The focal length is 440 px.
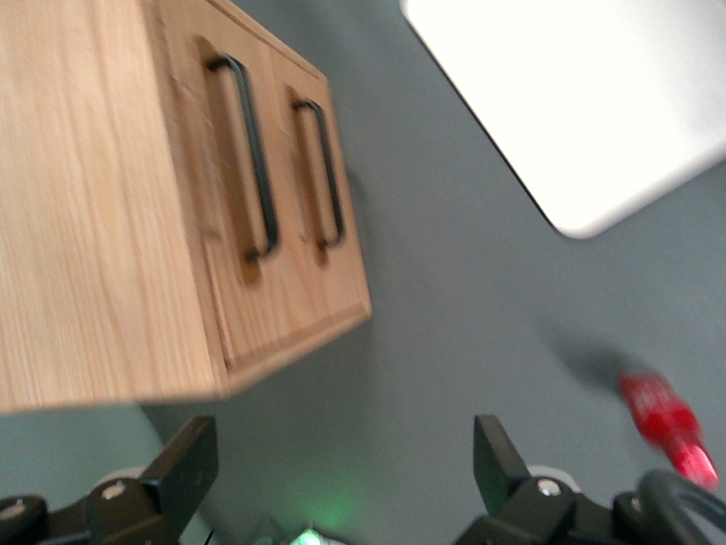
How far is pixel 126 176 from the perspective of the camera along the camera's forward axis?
0.997 ft

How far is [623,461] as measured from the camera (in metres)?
0.52

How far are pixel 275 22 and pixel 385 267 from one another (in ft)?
1.27

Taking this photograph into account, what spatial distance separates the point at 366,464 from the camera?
63.9 centimetres

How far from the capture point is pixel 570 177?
0.52 meters

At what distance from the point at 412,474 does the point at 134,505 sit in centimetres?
58.6

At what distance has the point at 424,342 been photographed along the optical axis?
594mm

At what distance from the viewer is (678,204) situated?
19.05 inches

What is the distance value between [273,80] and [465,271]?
0.32 m

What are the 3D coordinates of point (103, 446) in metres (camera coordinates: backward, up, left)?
(-0.813, -0.326, 0.496)

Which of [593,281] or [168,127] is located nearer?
[168,127]

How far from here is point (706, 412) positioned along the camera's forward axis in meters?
0.49

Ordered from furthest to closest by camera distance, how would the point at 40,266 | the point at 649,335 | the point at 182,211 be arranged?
1. the point at 649,335
2. the point at 40,266
3. the point at 182,211

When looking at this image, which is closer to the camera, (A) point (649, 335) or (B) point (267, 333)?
(B) point (267, 333)

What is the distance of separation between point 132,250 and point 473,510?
0.54 metres

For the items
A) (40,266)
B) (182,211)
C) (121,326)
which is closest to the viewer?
(182,211)

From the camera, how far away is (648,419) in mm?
458

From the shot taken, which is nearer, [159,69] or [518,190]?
[159,69]

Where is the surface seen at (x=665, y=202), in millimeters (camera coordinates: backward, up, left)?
(-488, 79, -335)

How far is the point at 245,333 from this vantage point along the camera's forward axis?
0.33 m

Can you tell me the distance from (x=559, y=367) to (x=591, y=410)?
0.208 feet

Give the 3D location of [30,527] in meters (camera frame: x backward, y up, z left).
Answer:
(-0.090, -0.053, 0.070)

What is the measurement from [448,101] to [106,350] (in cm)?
46.9
